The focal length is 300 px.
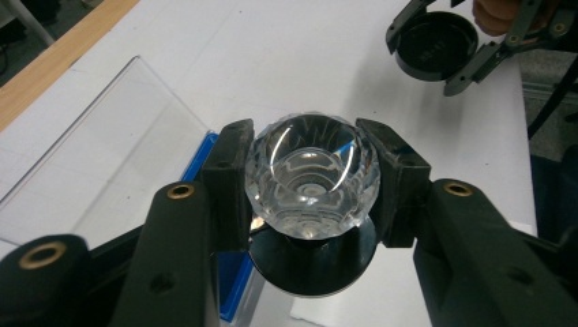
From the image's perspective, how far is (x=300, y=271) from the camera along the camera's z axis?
0.102 metres

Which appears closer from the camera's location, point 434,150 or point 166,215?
point 166,215

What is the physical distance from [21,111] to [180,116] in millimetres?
207

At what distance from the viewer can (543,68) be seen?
118.7 centimetres

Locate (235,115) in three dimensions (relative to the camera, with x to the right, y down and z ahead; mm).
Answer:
(-54, -49, 295)

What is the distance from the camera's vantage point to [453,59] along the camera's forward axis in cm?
20.5

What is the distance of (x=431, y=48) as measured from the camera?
0.697 ft

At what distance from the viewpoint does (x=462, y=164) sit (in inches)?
9.63

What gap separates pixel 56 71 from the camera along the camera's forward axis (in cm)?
38.2

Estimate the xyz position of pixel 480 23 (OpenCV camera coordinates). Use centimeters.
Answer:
(17.4, -12.8, 26.7)

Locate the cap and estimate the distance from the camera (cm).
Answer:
(434, 45), 21.2 cm

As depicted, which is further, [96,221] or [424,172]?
[96,221]

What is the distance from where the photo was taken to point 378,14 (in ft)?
1.199

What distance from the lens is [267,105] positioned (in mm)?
298

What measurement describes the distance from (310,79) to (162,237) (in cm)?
27.7

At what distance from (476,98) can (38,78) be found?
51.2cm

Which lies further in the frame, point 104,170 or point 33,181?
point 104,170

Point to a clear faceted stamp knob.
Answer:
(311, 176)

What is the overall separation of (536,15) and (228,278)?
26.4 centimetres
